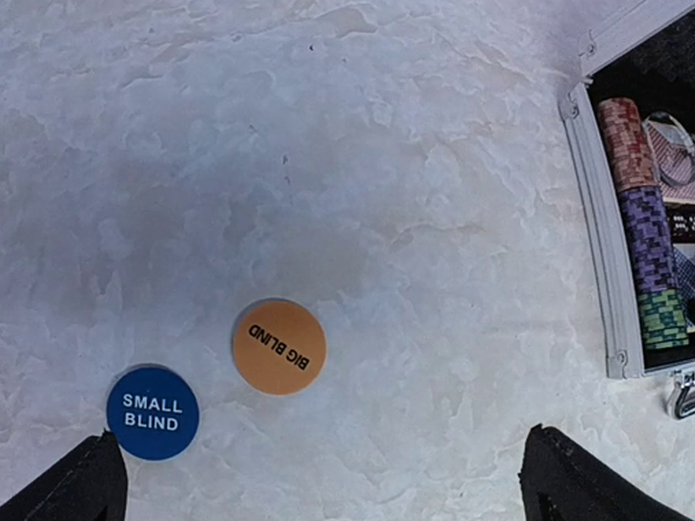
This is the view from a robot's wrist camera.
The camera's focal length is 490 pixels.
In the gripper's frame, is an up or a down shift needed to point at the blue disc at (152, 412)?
For pointing at the blue disc at (152, 412), the required vertical shift in gripper coordinates is down.

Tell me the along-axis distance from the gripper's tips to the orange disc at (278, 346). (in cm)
The orange disc at (278, 346): 13.2 cm.

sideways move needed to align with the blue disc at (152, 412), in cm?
It comes to 8.4 cm left.

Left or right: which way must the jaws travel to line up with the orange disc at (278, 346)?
The answer is left.

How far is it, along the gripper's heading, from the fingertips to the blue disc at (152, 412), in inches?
3.9 in or so.

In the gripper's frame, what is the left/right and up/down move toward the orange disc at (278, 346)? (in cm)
Move the gripper 1.9 cm left and 7.7 cm down.

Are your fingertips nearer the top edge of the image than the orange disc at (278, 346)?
No.

